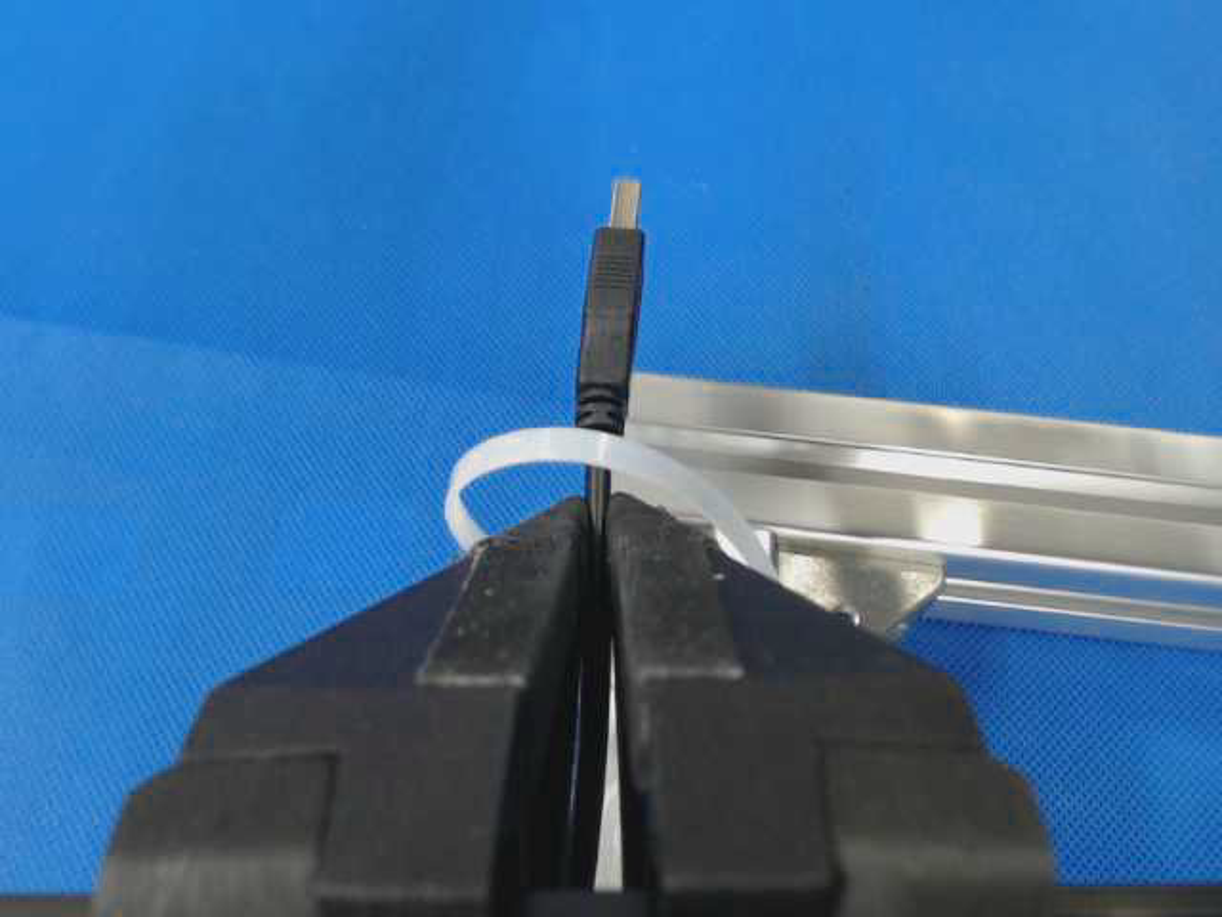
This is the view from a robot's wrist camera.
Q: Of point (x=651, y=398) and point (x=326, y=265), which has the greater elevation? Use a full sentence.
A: Of point (x=651, y=398) and point (x=326, y=265), point (x=651, y=398) is higher.
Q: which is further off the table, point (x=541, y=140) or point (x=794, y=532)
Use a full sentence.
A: The one that's higher is point (x=794, y=532).
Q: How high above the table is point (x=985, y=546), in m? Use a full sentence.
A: Measured up from the table, point (x=985, y=546) is at 0.030 metres.
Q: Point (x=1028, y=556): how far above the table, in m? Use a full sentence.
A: Measured up from the table, point (x=1028, y=556) is at 0.029 metres.
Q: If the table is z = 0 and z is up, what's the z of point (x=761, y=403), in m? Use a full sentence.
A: Measured up from the table, point (x=761, y=403) is at 0.029 metres.
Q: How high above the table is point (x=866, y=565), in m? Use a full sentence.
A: Point (x=866, y=565) is 0.025 metres above the table.
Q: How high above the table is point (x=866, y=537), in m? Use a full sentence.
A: Point (x=866, y=537) is 0.029 metres above the table.
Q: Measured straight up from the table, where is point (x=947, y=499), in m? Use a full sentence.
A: Point (x=947, y=499) is 0.030 metres above the table.
